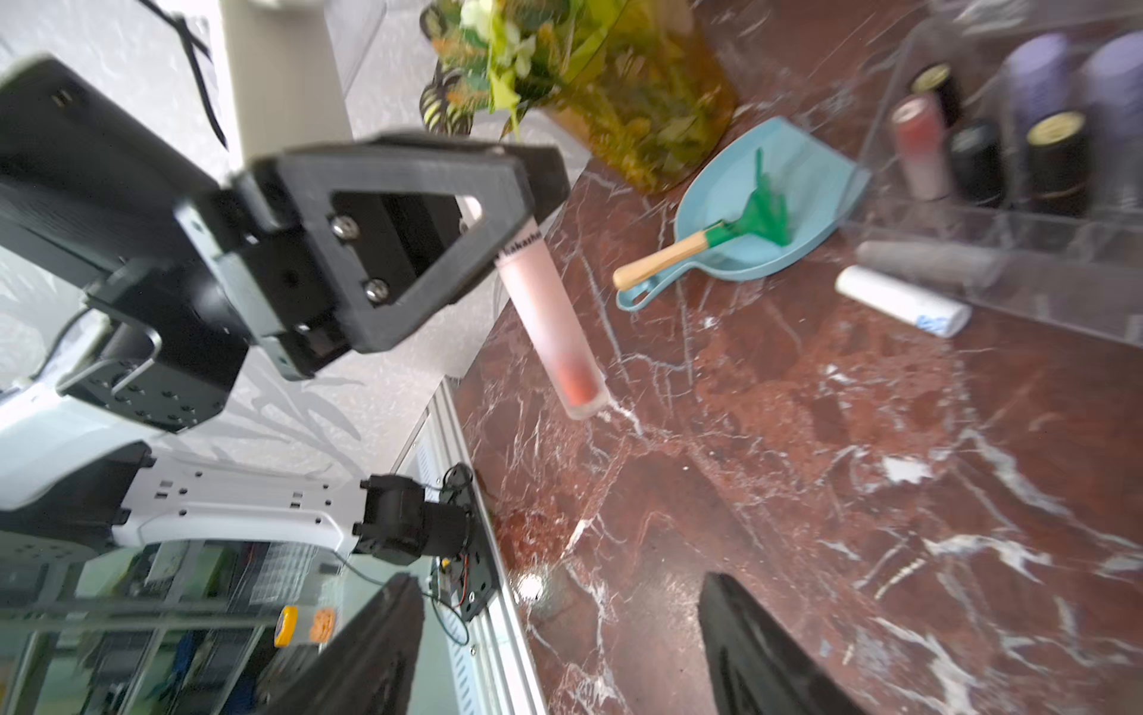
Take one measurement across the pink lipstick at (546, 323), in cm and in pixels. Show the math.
Real size ≈ 1.8 cm
Edge pixels: (527, 332), (574, 312)
Size in the image = √((574 - 527)² + (332 - 312)²) = 51 px
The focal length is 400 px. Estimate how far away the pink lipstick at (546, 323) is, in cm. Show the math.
Depth = focal length × real size / size in the image = 400 × 1.8 / 51 = 14.1 cm
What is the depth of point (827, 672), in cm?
22.9
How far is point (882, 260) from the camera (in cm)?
26.4
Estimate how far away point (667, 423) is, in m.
0.366
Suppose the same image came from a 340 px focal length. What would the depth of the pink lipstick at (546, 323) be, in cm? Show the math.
Depth = focal length × real size / size in the image = 340 × 1.8 / 51 = 12.0 cm
